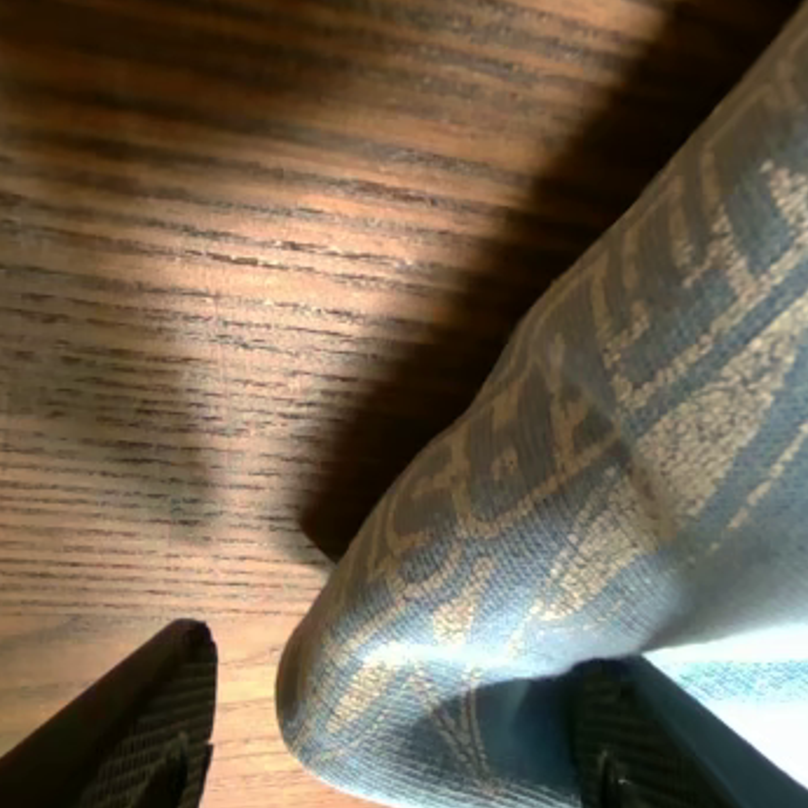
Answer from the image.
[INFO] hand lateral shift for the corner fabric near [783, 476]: 4.0 cm to the right.
